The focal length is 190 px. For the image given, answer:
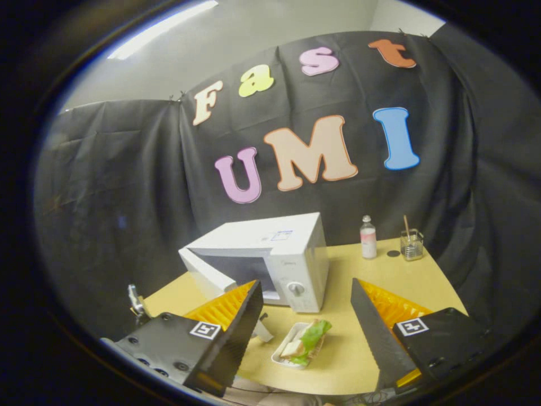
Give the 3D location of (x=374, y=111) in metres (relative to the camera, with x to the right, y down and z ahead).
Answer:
(0.400, -0.437, 0.564)

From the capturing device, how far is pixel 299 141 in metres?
0.741

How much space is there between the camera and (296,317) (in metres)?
0.409

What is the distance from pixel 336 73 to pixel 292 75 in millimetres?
220

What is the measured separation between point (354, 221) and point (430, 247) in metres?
0.425

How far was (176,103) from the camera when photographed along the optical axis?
1.078 metres

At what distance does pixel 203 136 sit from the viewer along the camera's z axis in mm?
1011

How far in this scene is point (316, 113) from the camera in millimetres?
681

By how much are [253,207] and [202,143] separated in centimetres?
56.4

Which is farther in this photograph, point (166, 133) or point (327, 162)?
point (166, 133)

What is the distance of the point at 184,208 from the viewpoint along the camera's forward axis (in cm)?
112.6

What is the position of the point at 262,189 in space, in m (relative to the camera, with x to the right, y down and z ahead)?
(-0.041, -0.073, 0.887)

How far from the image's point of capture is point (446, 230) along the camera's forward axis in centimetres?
52.6

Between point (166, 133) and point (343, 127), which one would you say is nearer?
point (343, 127)

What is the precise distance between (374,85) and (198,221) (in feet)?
4.363

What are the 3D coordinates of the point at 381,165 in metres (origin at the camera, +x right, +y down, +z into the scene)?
(0.435, -0.177, 0.614)

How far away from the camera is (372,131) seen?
23.31 inches

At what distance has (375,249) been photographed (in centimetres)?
58.7

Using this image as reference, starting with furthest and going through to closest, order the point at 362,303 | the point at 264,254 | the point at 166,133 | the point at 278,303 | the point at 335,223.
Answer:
1. the point at 166,133
2. the point at 335,223
3. the point at 278,303
4. the point at 264,254
5. the point at 362,303

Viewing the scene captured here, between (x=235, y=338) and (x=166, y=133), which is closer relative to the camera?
(x=235, y=338)

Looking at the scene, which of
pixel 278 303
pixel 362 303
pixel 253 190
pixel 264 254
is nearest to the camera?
pixel 362 303

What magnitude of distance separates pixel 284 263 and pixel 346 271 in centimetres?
33.3

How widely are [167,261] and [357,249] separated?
107.1 cm
